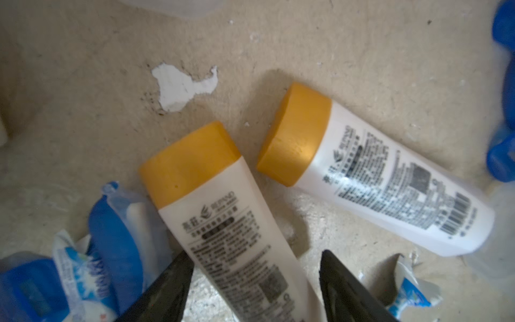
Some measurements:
Compute the depth of the white gold-capped bottle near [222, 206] in camera coordinates. I need it in inches. 2.9in
What's the lateral misalignment of the wrapped toothbrush relative to the jaws? I need it in inches. left by 2.3in
Along the gripper frame's vertical axis, how far is the white gold-capped bottle from where the gripper points? I need it in inches. up by 1.5in
What depth would a depth sensor at the camera report for the wrapped toothbrush? I need it in inches. 3.0in
Left or right of the claw is the white gold-capped bottle? left
In the image, to point at the wrapped toothbrush, up or down for the end effector? up
